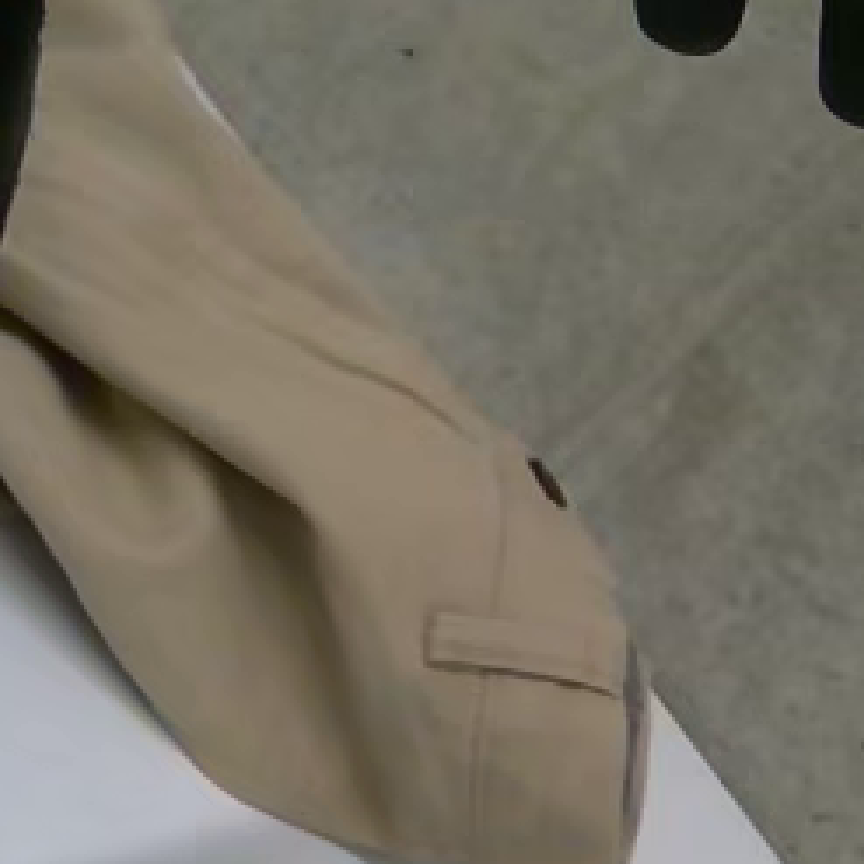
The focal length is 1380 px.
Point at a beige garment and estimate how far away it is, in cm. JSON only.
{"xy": [358, 606], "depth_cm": 34.7}
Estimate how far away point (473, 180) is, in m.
0.67
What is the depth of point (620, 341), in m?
0.64
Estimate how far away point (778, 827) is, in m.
0.62
